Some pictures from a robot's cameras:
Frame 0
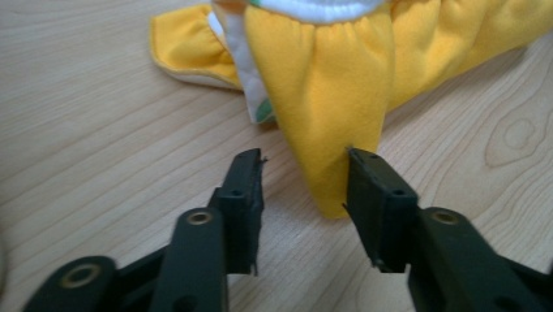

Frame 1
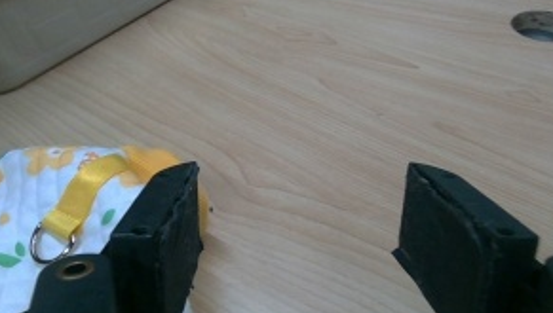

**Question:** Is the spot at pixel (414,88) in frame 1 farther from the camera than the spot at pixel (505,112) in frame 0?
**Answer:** Yes

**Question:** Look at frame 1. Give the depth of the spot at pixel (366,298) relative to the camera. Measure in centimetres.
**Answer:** 20

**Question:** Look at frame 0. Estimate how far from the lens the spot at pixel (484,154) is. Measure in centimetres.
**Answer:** 14

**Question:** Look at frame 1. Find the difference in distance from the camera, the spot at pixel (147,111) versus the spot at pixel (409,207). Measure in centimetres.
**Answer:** 21

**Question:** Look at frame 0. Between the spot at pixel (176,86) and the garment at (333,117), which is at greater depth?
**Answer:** spot at pixel (176,86)

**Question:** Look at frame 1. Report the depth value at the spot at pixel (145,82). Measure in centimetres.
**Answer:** 33

